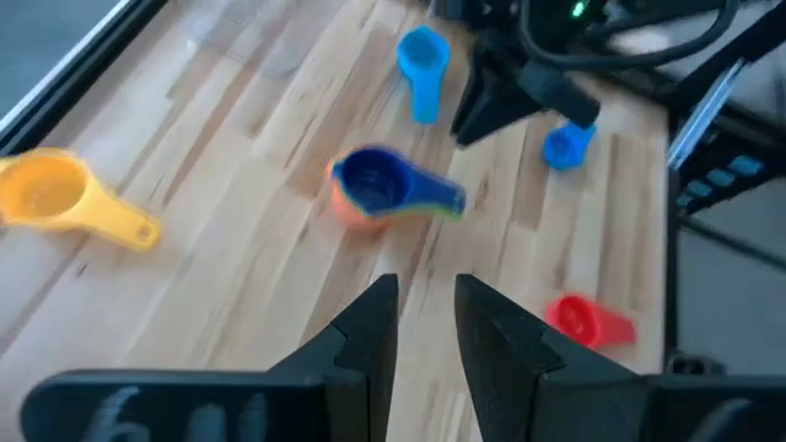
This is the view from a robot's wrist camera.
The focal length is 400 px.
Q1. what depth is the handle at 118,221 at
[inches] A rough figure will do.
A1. 14 inches

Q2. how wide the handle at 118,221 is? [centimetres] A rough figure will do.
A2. 4 centimetres

